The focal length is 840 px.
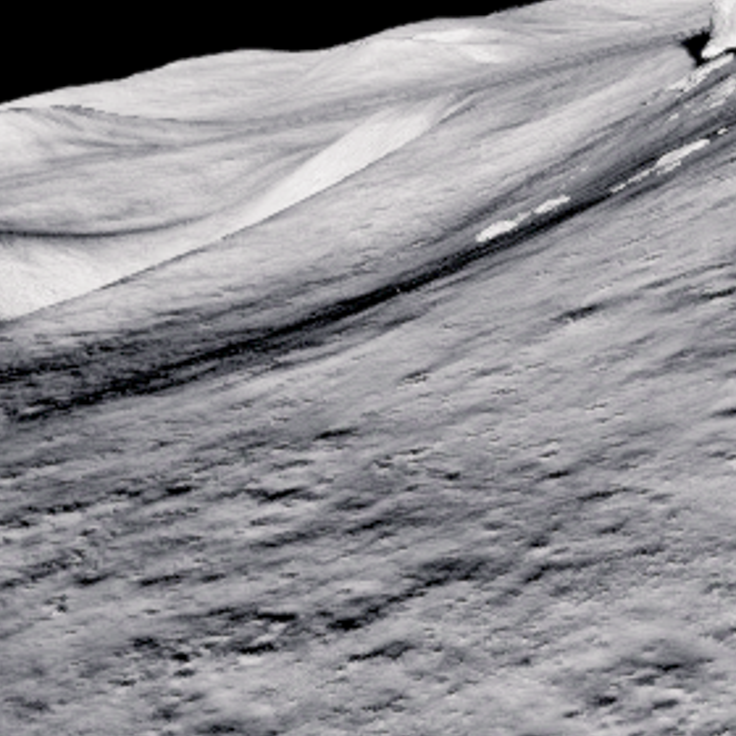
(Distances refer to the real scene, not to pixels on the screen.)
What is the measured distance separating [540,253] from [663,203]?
4.03m

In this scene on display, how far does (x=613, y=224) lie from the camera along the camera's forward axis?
26345 mm

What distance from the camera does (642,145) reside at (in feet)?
140

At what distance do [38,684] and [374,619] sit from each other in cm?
585

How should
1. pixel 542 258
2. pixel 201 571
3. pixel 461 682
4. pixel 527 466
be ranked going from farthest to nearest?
1. pixel 542 258
2. pixel 201 571
3. pixel 527 466
4. pixel 461 682

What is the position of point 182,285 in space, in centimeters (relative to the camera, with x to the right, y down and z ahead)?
(-1236, -501, 6229)

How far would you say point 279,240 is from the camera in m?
65.7

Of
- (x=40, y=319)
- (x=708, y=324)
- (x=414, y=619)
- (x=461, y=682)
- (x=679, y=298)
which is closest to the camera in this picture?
(x=461, y=682)

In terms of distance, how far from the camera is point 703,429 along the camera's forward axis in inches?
525

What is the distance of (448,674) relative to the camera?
10227 millimetres

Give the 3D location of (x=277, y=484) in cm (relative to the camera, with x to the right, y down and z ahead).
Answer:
(-190, 261, 1830)

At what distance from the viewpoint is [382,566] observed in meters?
13.4

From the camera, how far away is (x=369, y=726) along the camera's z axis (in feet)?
32.2

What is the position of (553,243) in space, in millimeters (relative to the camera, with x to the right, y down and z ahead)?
(6147, -3870, 28249)

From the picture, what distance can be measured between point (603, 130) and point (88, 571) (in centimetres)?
4522

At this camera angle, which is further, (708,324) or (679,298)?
(679,298)

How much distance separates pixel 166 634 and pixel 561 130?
5319 cm

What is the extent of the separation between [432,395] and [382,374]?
3288mm

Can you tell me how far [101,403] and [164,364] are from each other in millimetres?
5760

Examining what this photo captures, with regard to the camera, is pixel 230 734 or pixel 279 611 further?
pixel 279 611

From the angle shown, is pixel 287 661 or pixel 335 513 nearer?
pixel 287 661

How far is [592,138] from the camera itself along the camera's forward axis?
53078mm

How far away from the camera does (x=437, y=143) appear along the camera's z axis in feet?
242
